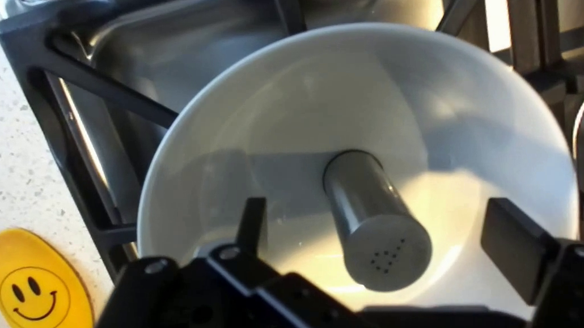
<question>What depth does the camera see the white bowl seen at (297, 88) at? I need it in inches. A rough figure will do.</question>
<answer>8 inches</answer>
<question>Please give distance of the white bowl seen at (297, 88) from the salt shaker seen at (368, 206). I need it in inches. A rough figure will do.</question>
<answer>3 inches</answer>
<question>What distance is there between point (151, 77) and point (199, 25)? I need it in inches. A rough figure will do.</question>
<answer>2 inches</answer>
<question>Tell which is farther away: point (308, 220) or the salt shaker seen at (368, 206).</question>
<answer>point (308, 220)</answer>
